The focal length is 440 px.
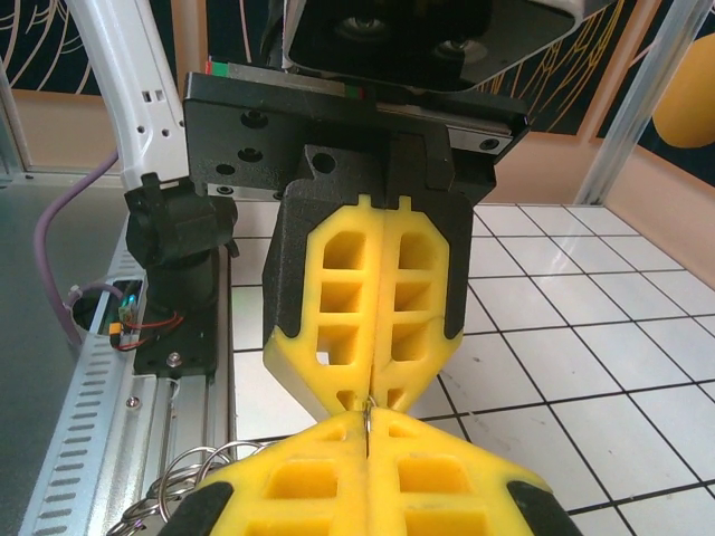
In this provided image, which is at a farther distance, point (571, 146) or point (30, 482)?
point (571, 146)

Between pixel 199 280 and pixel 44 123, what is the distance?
1.353 ft

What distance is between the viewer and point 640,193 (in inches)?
32.37

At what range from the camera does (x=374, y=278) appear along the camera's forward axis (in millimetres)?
112

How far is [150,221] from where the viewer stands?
36.5 cm

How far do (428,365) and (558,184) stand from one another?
2.889 ft

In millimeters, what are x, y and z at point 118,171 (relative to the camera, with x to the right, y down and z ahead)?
(-351, -149, 646)

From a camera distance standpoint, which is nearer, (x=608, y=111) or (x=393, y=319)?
(x=393, y=319)

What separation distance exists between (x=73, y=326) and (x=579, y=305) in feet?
1.899

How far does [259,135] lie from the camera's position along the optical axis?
11.7 centimetres

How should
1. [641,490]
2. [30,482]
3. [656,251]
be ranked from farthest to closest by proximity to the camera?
[656,251] > [641,490] > [30,482]

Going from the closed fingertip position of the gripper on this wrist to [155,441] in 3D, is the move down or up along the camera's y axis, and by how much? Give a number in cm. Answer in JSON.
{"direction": "down", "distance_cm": 9.8}

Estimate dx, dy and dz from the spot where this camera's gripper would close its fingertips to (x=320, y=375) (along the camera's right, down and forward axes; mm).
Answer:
(-11, -9, 15)

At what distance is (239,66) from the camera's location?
0.117 m

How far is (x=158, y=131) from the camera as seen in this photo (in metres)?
0.357

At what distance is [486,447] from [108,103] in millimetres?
431

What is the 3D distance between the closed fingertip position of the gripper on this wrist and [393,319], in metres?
0.031

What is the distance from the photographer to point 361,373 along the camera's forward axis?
111 mm

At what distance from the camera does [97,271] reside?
0.489m

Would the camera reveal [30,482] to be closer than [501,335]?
Yes

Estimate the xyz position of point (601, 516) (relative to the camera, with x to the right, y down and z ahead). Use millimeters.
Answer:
(196, 196, 350)

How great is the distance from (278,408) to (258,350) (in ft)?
0.234

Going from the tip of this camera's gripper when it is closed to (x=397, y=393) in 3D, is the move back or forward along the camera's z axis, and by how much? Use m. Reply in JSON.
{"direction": "forward", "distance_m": 0.023}

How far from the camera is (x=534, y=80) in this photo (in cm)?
74.3

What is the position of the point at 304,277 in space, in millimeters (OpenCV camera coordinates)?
(-13, 1, 108)

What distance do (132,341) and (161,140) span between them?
7.44 inches

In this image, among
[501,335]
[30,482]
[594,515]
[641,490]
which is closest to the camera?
[30,482]
